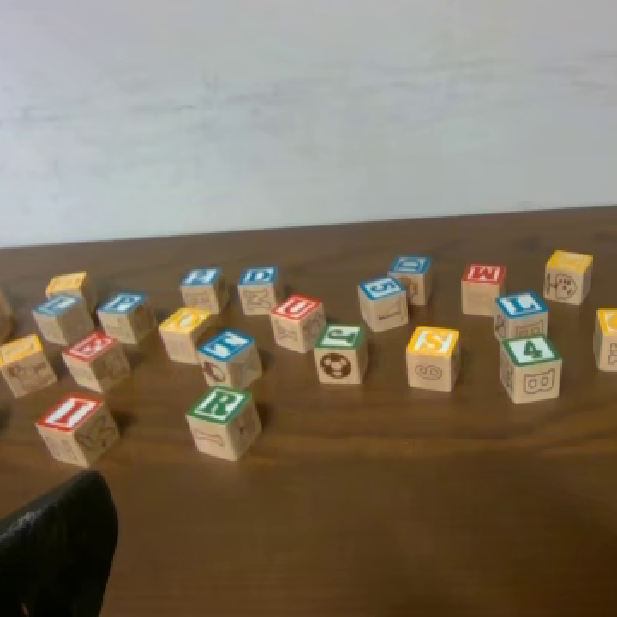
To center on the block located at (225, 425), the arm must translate left.
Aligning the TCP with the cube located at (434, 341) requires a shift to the right.
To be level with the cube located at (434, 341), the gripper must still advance twenty-five centimetres.
